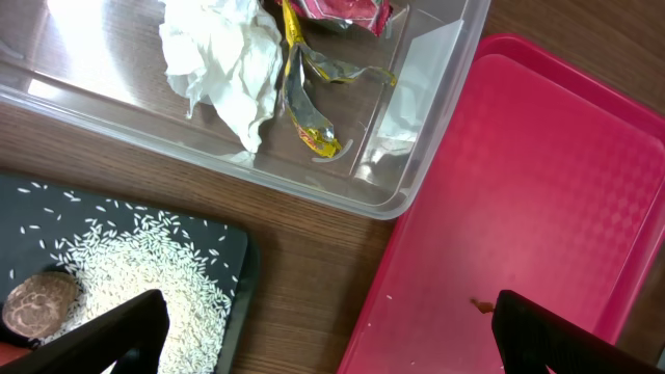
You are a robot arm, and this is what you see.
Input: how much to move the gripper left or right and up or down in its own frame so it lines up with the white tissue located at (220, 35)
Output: Left 7.5 cm, up 6.5 cm
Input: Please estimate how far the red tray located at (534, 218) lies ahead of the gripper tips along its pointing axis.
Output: 22.0 cm
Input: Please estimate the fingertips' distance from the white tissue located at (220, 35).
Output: 20.2 cm
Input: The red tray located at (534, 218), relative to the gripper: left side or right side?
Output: Right
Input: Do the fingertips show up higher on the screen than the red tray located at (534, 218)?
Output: No
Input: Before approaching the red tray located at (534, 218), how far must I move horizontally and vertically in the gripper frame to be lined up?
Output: Right 20.4 cm, down 10.4 cm
